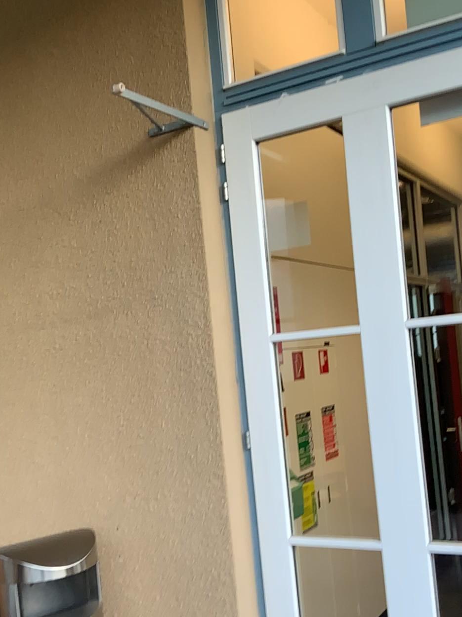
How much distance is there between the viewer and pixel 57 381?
11.0 feet

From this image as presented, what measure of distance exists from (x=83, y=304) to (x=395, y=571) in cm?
161

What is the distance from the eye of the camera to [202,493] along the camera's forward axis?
2997 millimetres

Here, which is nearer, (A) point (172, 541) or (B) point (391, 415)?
(B) point (391, 415)

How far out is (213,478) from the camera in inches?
117

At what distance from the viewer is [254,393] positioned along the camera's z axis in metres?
3.02

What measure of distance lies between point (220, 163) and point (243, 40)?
126cm

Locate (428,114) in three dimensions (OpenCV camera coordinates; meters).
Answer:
(0.72, -0.70, 2.93)

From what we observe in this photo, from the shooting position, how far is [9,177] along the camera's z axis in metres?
3.48

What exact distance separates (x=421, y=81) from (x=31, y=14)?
1.72m

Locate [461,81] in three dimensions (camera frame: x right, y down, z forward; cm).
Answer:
(77, -76, 271)

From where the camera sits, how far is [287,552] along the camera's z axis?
3.06 m

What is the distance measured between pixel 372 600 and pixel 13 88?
10.3ft

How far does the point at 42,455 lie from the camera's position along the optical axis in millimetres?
3379

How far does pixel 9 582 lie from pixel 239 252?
4.88 ft

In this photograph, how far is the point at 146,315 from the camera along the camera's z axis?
312cm

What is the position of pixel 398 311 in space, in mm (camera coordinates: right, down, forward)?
(595, 11, 2820)

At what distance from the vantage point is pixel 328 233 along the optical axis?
467cm

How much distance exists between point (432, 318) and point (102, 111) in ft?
5.14
